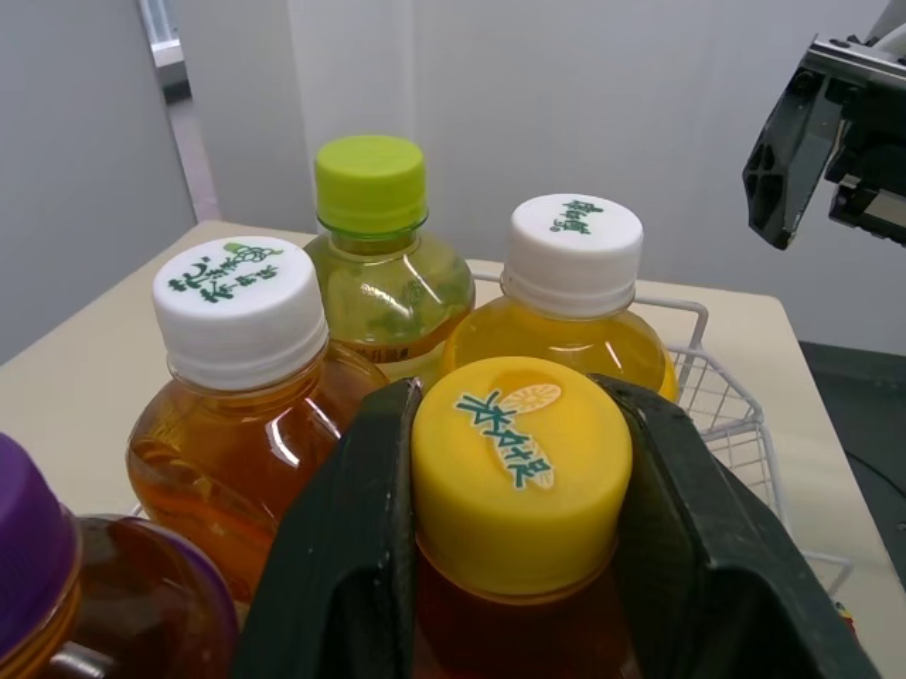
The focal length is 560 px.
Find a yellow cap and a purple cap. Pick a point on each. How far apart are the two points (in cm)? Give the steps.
Yellow cap: at (524, 446), depth ~ 7.6 cm
Purple cap: at (38, 538), depth ~ 7.3 cm
Difference in the image plane ~ 6.5 cm
Depth difference = 7.6 - 7.3 = 0.3 cm
Total distance = sqrt(difference in the image plane**2 + depth difference**2) = sqrt(6.5**2 + 0.3**2) = 6.5 cm
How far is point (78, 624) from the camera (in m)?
0.081
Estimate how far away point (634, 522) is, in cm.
7.4
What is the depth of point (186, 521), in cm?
11.1
